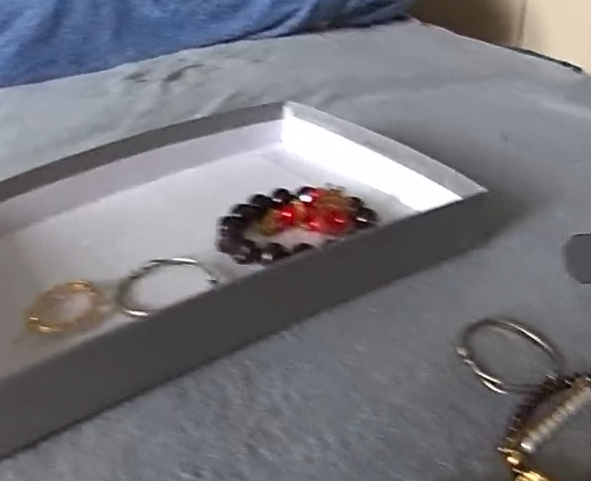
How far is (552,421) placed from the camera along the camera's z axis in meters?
0.186

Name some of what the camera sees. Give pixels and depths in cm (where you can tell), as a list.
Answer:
- blue blanket (98,11): 86.7 cm
- silver bangle (164,283)
- gold ring bracelet (64,309)
- silver ring (508,349)
- red charm (291,219): 30.4 cm
- shallow grey tray (186,364): 20.6 cm

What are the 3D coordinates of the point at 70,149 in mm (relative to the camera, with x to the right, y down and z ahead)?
(-197, -90, 455)

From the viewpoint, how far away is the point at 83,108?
560 millimetres

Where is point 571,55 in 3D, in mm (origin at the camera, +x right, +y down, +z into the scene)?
(767, -575, 1353)

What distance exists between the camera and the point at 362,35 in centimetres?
96.7

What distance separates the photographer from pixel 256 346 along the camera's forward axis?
0.738ft

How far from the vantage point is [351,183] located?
1.194ft

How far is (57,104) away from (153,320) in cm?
50.8

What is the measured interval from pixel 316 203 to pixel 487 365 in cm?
13.0

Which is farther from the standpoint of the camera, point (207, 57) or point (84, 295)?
point (207, 57)

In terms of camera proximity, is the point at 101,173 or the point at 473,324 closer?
the point at 473,324

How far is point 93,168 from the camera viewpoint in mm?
341

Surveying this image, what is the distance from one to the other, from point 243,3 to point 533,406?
0.936 metres

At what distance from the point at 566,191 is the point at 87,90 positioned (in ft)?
1.800

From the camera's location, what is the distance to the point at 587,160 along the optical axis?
458mm

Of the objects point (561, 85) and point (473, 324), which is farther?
point (561, 85)

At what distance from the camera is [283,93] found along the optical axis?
23.06 inches
